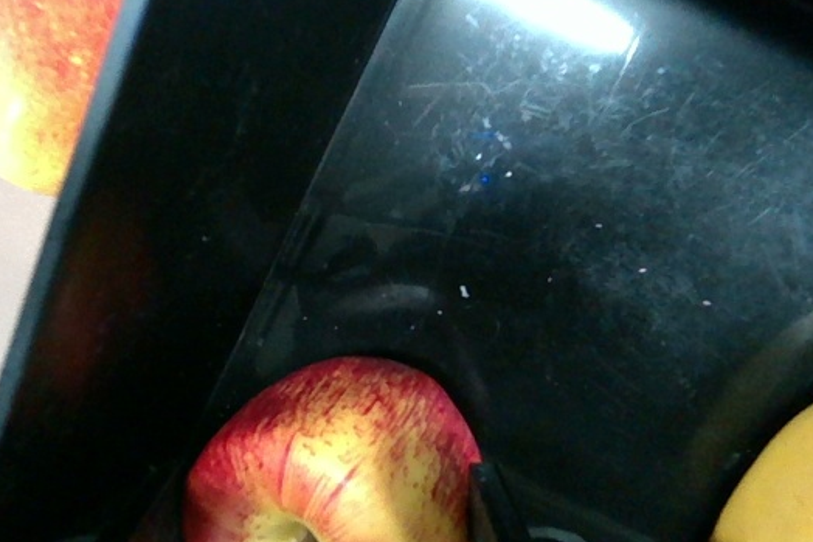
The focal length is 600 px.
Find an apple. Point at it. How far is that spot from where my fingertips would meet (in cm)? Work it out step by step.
Where the fingertips would meet: pixel (327, 487), depth ≈ 16.4 cm
Apple: pixel (326, 494), depth ≈ 12.9 cm
Forward = object depth - fingertip depth = 12.9 - 16.4 = -3.5 cm
Right of the fingertips ≈ 0.2 cm
Down from the fingertips ≈ -1.2 cm
Distance = √(forward² + right² + down²) = √((-3.5)² + 0.2² + (-1.2)²) = 3.7 cm
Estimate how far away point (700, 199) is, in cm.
16.0
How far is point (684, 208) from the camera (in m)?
0.161
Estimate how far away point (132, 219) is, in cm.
9.8
